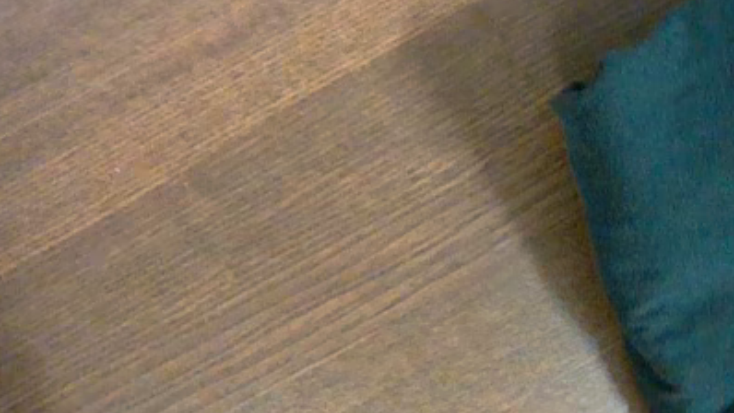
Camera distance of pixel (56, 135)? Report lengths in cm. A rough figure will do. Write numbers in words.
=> Twenty-seven centimetres
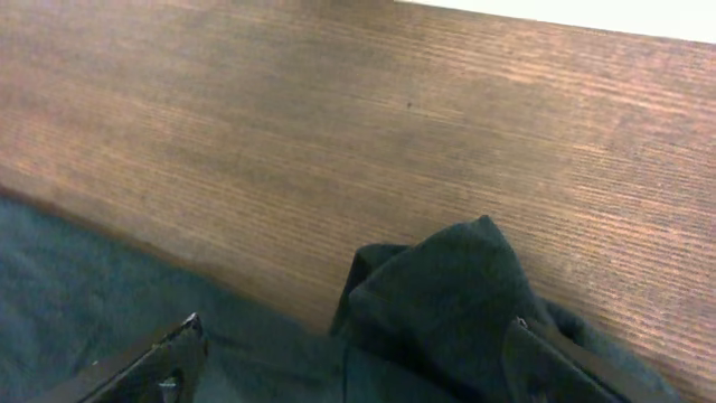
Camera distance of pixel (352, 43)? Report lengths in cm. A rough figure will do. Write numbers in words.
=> Eighteen centimetres
